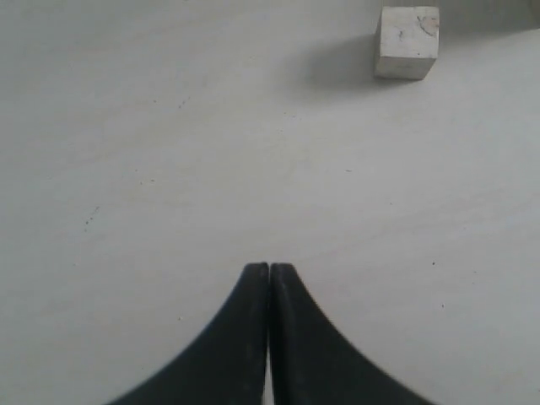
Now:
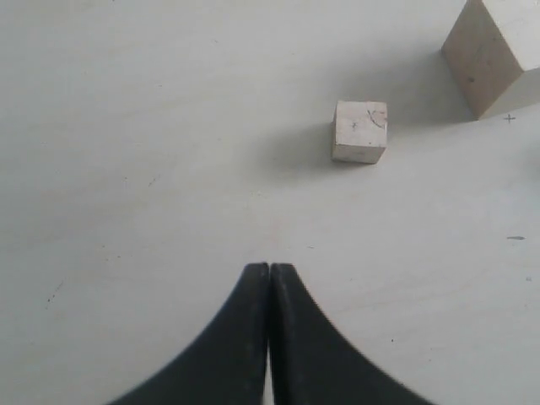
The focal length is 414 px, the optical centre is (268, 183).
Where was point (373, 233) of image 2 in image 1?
[416, 155]
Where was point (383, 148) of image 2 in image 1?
[433, 60]
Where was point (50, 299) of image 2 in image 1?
[88, 221]
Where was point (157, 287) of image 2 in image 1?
[191, 210]
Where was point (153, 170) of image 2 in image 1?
[182, 91]
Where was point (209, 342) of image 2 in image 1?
on the gripper
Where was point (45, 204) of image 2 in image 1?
[76, 128]
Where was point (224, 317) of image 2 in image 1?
on the gripper
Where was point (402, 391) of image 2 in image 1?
on the gripper
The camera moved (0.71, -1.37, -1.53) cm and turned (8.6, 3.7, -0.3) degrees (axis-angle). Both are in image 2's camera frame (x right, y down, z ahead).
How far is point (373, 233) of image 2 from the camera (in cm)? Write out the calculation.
In image 1: (416, 155)
Lens distortion: small
With the camera's turn undone = (416, 155) rotated by (-8.6, -3.7, 0.3) degrees = (387, 218)
Shift in y = 218 − 233 = -15 px
Pixels from centre = 218 − 183 = 35 px
Depth = (focal length × move down − pixels from centre × move ahead) ÷ shift = (414 × (-1.37) − 35 × (-1.53)) ÷ (-15) = (-567.18 − (-53.55)) ÷ (-15) = -513.63 ÷ (-15) = 34.2 cm
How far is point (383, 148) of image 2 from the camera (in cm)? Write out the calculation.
In image 1: (433, 60)
Lens distortion: small
With the camera's turn undone = (433, 60) rotated by (-8.6, -3.7, 0.3) degrees = (399, 128)
Shift in y = 128 − 148 = -20 px
Pixels from centre = 128 − 183 = -55 px
Depth = (focal length × move down − pixels from centre × move ahead) ÷ shift = (414 × (-1.37) − (-55) × (-1.53)) ÷ (-20) = (-567.18 − 84.15) ÷ (-20) = -651.33 ÷ (-20) = 32.6 cm
